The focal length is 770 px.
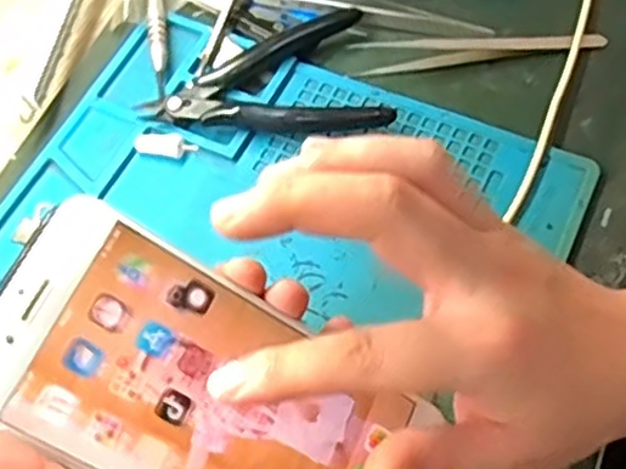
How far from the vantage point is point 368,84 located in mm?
392

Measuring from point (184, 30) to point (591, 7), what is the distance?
0.213 m

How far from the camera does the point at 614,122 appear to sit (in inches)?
14.80

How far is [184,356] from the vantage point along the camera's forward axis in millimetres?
242

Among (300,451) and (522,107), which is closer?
(300,451)

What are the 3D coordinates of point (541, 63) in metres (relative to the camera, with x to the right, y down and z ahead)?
(0.115, -0.085, 0.395)

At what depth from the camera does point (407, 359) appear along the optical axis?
227 mm

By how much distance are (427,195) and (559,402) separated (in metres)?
0.078

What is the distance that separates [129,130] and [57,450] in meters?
0.199

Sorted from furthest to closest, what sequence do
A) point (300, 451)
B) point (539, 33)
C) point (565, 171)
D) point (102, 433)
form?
point (539, 33) → point (565, 171) → point (300, 451) → point (102, 433)

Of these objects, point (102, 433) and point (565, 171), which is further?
point (565, 171)

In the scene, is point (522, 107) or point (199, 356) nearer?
point (199, 356)

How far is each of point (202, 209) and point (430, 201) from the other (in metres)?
0.155

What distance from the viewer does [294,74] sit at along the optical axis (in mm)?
397

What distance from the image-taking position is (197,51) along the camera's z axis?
16.09 inches

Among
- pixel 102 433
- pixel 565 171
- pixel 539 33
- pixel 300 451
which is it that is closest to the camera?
pixel 102 433

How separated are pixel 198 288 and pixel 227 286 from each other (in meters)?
0.010

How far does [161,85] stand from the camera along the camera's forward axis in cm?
39.2

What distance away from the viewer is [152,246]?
0.806ft

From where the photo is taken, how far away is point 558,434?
0.246 m

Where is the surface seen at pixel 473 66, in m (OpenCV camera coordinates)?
(0.081, -0.084, 0.396)

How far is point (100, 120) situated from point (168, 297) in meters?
0.173

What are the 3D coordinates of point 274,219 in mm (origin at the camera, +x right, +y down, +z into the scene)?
(-12, -4, 225)
